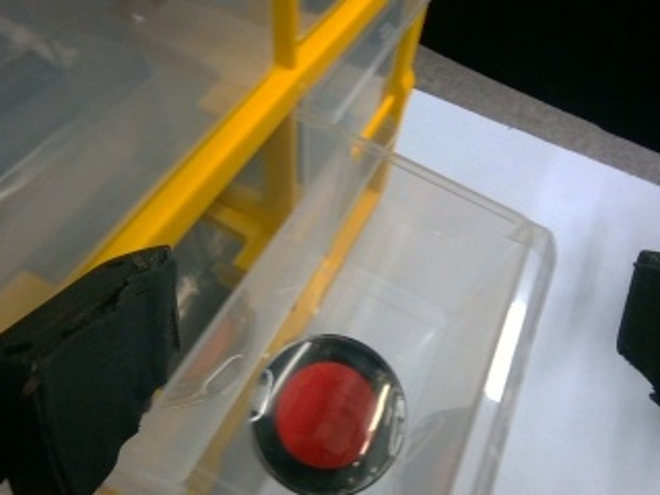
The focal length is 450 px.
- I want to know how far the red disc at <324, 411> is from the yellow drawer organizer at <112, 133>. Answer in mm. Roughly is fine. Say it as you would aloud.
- one hundred twenty-five millimetres
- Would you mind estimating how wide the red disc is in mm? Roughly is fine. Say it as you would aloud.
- thirty-eight millimetres
